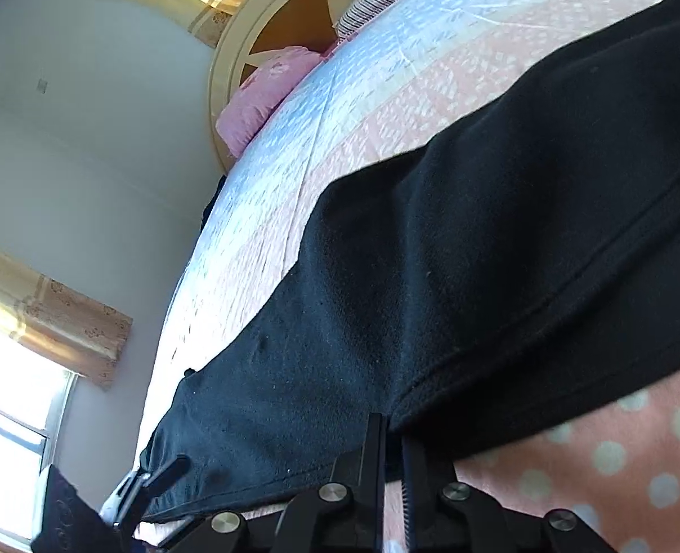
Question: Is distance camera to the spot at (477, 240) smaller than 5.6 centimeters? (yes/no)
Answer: No

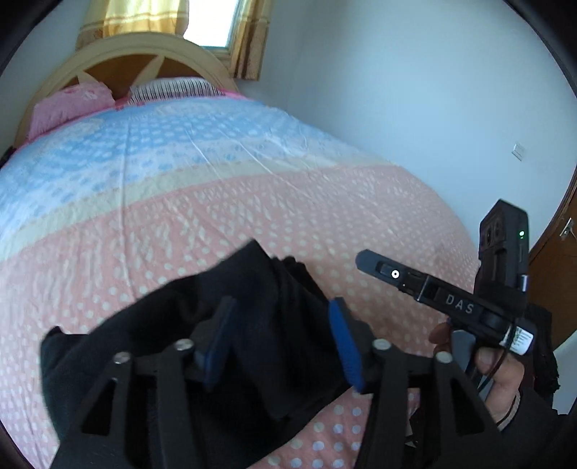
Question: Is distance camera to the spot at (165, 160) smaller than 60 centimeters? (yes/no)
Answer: Yes

